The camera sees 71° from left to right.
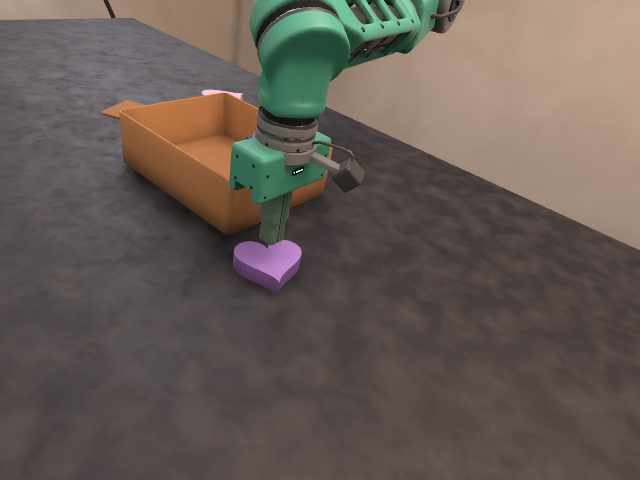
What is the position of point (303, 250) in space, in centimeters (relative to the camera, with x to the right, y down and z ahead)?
(-2.4, 1.5, 63.8)

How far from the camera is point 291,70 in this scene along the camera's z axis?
0.40m

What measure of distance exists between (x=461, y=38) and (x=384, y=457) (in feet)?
7.26

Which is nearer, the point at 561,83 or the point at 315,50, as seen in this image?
the point at 315,50

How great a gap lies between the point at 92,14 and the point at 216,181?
230.1 centimetres

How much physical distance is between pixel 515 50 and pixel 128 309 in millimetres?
2125

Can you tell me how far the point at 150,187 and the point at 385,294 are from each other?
0.40 meters

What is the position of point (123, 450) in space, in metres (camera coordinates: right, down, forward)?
(-0.164, 0.175, 0.372)

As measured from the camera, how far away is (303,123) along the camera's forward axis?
1.456 ft

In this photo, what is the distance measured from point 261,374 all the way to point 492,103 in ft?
6.94

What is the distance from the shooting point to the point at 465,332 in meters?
0.56

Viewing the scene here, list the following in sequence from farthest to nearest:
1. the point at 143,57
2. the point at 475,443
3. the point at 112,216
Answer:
the point at 143,57, the point at 112,216, the point at 475,443

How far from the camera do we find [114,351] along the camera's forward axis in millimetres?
447

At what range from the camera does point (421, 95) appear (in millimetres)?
2404

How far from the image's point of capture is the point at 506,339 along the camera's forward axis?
0.56m

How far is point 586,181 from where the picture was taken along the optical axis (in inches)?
80.78

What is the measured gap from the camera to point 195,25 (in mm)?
2820

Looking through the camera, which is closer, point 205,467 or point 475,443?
point 205,467

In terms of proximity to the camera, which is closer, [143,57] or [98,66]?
[98,66]

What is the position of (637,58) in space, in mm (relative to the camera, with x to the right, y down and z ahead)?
(1267, -724, 1779)

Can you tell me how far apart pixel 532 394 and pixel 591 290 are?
0.907ft

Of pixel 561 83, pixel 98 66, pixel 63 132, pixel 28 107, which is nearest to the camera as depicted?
pixel 63 132

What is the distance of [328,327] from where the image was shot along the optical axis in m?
0.53
